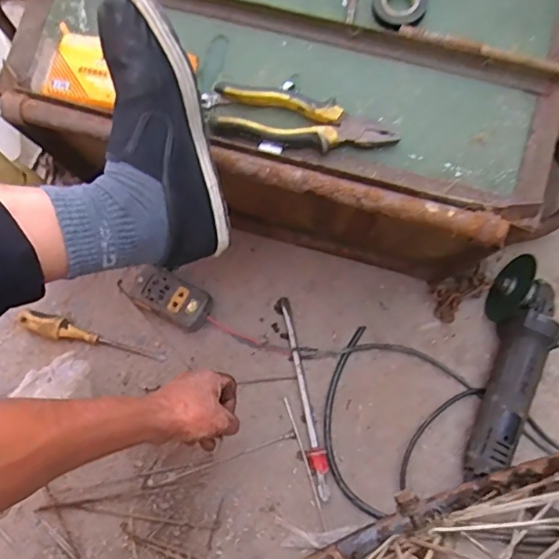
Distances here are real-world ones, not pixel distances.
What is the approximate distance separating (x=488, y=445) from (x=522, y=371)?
106 mm

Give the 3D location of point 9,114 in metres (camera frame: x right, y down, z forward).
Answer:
(-0.286, -0.174, 0.559)

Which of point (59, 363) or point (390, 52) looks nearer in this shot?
point (390, 52)

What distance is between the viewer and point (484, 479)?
0.65 metres

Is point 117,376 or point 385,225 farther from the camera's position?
point 117,376

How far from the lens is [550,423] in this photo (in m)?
0.73

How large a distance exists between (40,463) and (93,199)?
219 millimetres

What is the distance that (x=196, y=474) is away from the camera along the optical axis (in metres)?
0.70

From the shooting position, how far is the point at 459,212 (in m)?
0.52

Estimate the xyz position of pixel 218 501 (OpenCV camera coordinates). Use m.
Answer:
(-0.080, 0.292, 0.693)

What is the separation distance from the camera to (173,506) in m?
0.69

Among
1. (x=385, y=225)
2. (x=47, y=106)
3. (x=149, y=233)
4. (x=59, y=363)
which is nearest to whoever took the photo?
(x=149, y=233)

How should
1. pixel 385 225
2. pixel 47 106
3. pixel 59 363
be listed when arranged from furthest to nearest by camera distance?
pixel 59 363, pixel 385 225, pixel 47 106

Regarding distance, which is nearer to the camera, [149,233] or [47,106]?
[149,233]

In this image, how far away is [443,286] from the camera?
2.434 ft

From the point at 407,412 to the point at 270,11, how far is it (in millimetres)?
538

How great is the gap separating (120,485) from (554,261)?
71.3 cm

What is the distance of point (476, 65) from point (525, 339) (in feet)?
1.18

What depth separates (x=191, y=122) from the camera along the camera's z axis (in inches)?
18.30

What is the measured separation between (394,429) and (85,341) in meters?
0.45

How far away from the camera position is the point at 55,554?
0.67 meters

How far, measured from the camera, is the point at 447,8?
585 mm

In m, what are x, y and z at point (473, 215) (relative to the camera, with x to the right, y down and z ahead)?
(0.189, -0.062, 0.516)
